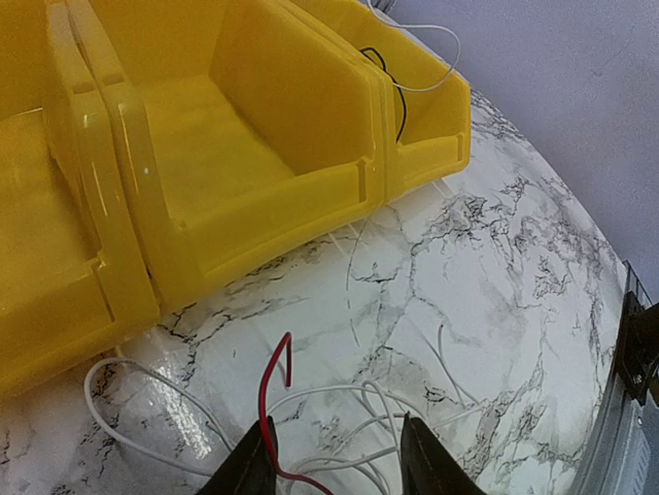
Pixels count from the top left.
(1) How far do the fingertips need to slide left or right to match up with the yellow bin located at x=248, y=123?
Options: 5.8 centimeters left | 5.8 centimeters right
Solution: 5.8 centimeters left
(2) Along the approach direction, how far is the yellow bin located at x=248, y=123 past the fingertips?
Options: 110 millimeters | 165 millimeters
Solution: 165 millimeters
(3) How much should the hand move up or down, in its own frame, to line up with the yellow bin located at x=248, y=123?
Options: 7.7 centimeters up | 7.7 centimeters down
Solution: 7.7 centimeters up
